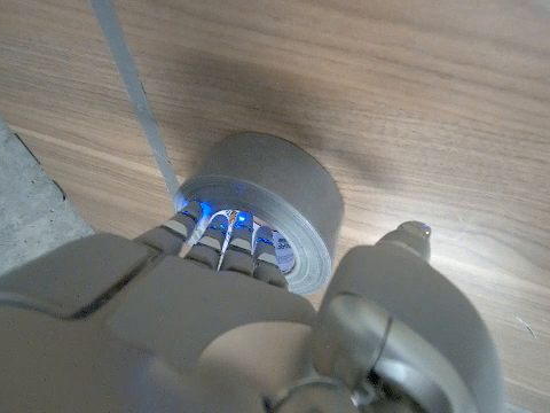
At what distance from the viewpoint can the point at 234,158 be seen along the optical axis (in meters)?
0.193

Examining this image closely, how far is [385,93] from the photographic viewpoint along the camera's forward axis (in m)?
0.150

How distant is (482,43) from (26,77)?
1.241 ft

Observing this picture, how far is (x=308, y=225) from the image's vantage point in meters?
0.180

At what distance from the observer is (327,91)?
163 mm

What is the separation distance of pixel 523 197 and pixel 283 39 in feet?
0.593

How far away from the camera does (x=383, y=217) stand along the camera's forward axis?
0.218 m

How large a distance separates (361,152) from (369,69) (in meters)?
0.053

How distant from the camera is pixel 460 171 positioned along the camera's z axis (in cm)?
16.4

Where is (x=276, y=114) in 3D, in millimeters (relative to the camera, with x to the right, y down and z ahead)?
(2, -62, 188)

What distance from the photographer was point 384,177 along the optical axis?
19.0 cm

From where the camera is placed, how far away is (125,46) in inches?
7.80

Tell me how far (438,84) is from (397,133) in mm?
34

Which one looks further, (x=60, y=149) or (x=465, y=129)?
(x=60, y=149)

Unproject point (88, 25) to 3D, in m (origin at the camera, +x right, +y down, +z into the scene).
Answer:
(-0.137, -0.123, 0.199)

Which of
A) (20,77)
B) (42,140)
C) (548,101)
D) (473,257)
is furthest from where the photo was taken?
(42,140)

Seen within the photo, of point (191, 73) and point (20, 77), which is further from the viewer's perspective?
point (20, 77)
